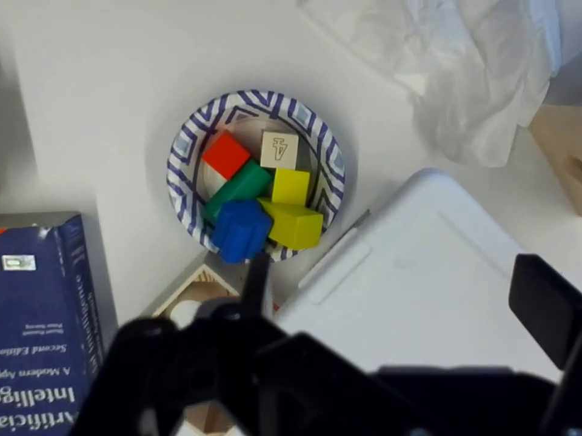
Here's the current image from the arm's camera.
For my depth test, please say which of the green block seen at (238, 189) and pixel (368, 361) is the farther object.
the green block seen at (238, 189)
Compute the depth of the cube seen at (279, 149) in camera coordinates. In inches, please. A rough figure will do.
It's 16 in away.
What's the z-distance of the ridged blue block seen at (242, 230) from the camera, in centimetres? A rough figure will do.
39 cm from the camera.
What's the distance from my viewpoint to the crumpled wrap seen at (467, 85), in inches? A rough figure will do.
It's 15 in away.
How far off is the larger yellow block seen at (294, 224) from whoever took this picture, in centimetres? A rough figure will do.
Around 39 cm.
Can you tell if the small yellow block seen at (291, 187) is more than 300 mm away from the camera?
Yes
